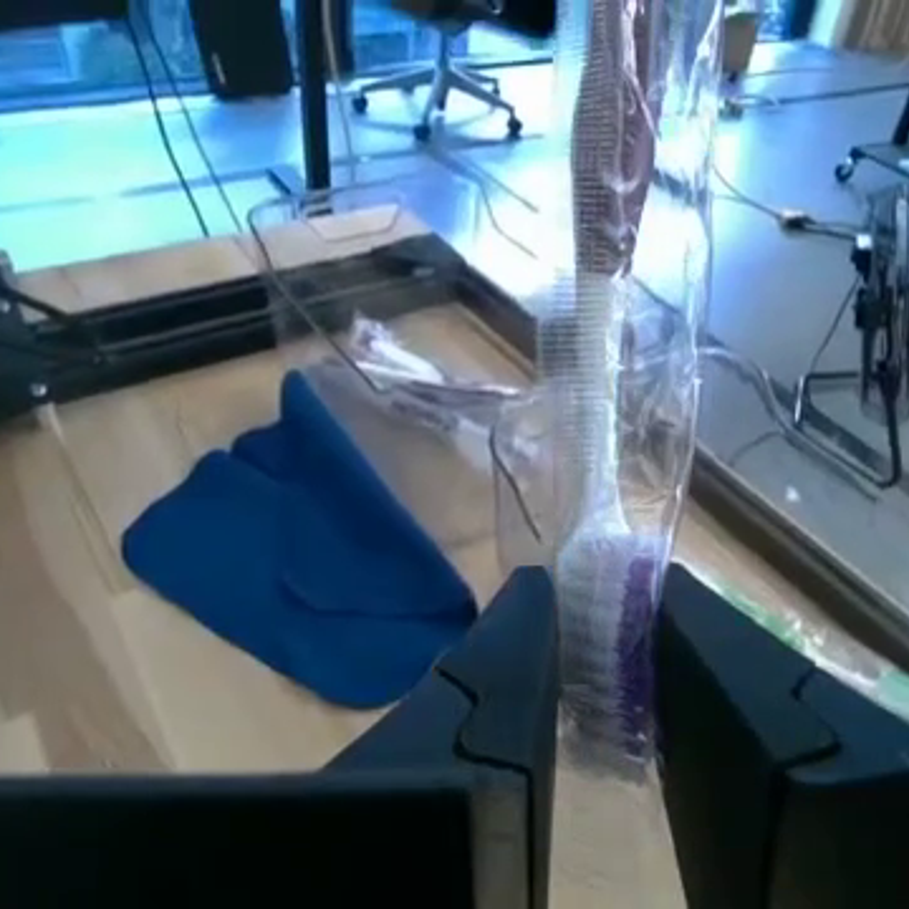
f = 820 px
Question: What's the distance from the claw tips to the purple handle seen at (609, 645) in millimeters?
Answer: 13 millimetres

